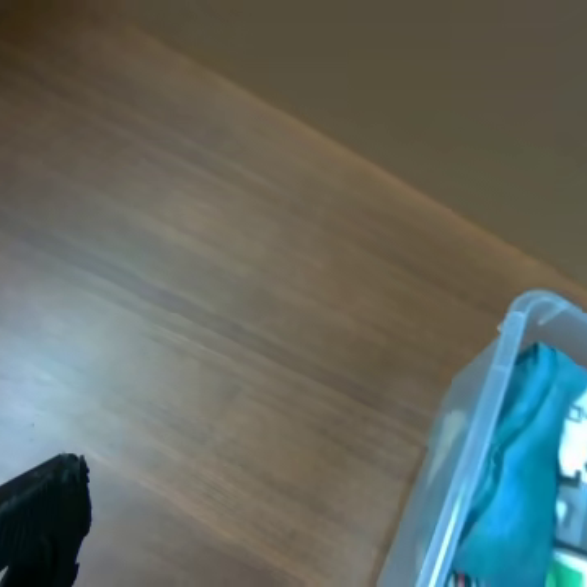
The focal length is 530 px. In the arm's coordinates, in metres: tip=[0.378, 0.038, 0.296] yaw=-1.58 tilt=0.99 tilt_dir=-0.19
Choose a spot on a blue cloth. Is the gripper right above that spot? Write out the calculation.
Blue cloth: pixel (504, 551)
Where the gripper would land: (216, 559)
Offset right in the picture ≈ 0.166 m
Offset up in the picture ≈ 0.005 m
Picture right, in the arm's axes = (cos(yaw), sin(yaw)) = (cos(-1.58), sin(-1.58)) = (-0.009, -1.000)
Picture up, in the arm's axes = (-sin(yaw), cos(yaw)) = (1.000, -0.009)
Move = offset right · picture right + offset up · picture up = 0.166 · (-0.009, -1.000) + 0.005 · (1.000, -0.009) = (0.004, -0.166) m
Goal = tip + move = (0.378, 0.038) + (0.004, -0.166) = (0.382, -0.128) m
Length of the move = √(0.004² + (-0.166)²) = 0.166 m
Lined up (within 0.02 m)? 0.166 ≥ 0.02, so no
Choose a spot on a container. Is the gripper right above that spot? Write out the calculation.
Container: pixel (548, 320)
Where the gripper would land: (216, 559)
Offset right in the picture ≈ 0.200 m
Offset up in the picture ≈ 0.151 m
Picture right, in the arm's axes = (cos(yaw), sin(yaw)) = (cos(-1.58), sin(-1.58)) = (-0.009, -1.000)
Picture up, in the arm's axes = (-sin(yaw), cos(yaw)) = (1.000, -0.009)
Move = offset right · picture right + offset up · picture up = 0.200 · (-0.009, -1.000) + 0.151 · (1.000, -0.009) = (0.149, -0.201) m
Goal = tip + move = (0.378, 0.038) + (0.149, -0.201) = (0.527, -0.163) m
Length of the move = √(0.149² + (-0.201)²) = 0.250 m
Lined up (within 0.02 m)? 0.250 ≥ 0.02, so no
